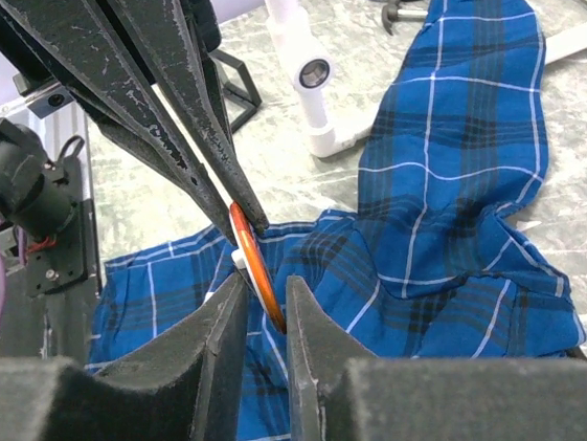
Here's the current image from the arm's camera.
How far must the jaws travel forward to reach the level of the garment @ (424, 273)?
13.8 centimeters or so.
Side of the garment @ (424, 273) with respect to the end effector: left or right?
It's right for the garment @ (424, 273).
